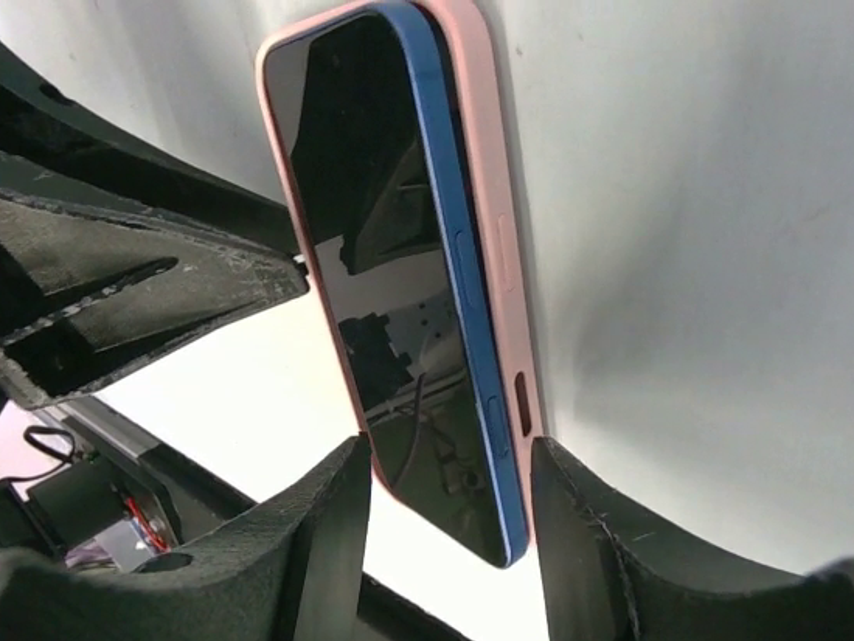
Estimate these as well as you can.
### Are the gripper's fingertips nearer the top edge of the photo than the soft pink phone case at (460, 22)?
No.

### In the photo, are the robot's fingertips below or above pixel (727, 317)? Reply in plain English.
In the photo, the robot's fingertips are below pixel (727, 317).

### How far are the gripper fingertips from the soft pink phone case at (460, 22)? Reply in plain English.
The gap from the gripper tips to the soft pink phone case at (460, 22) is around 92 millimeters.

